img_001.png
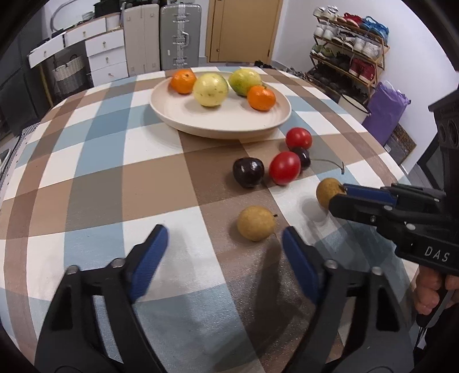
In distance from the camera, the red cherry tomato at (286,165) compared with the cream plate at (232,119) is closer.
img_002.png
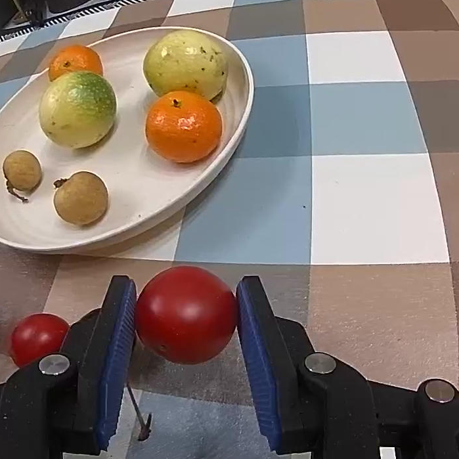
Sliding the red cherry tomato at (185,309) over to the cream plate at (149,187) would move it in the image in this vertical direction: up.
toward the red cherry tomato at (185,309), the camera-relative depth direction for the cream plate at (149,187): closer
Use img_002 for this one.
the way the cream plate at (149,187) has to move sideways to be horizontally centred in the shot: right.
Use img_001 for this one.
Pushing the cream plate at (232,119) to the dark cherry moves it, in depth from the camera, closer
